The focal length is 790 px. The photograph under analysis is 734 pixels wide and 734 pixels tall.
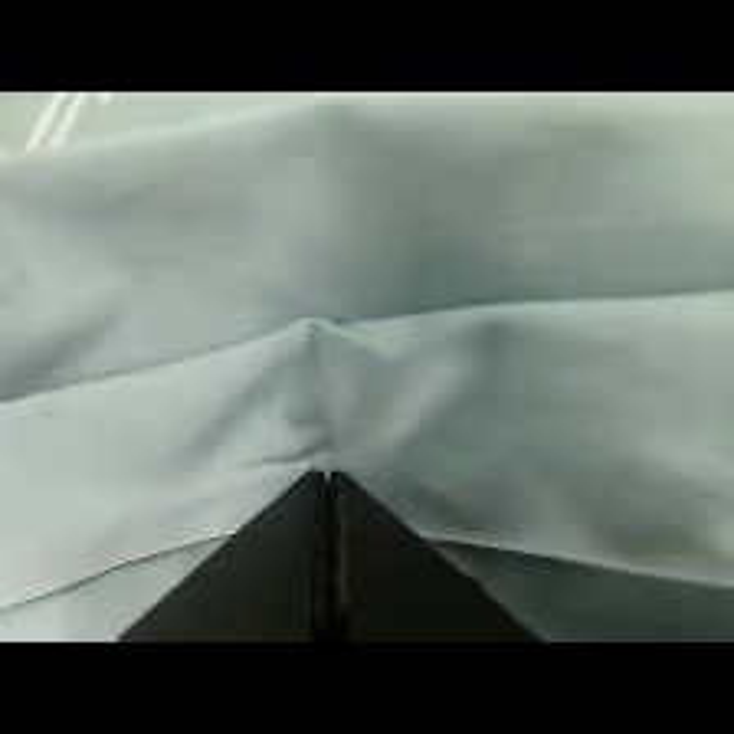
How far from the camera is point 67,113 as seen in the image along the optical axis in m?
0.18

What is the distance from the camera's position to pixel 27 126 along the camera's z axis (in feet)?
0.57
